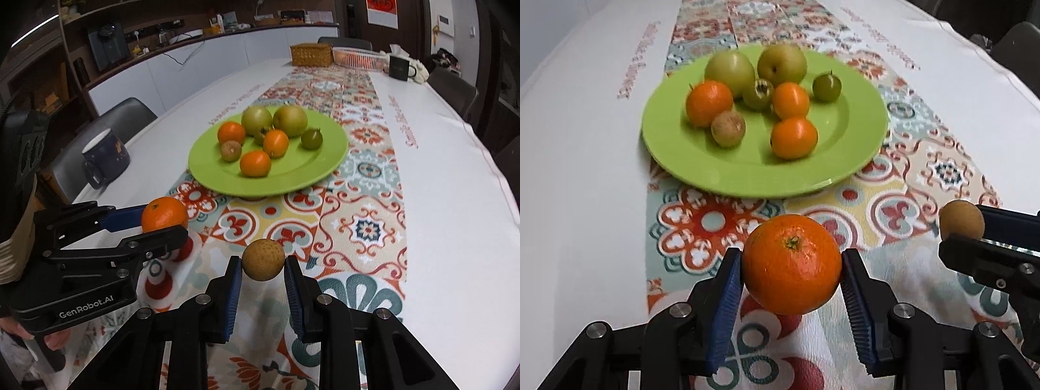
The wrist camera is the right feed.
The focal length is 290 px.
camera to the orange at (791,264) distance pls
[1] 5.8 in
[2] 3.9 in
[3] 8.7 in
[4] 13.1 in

[2]

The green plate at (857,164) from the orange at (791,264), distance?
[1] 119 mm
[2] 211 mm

[1]

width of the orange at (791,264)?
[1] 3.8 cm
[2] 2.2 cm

[1]

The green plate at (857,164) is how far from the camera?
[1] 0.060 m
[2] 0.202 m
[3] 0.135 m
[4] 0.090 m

[2]

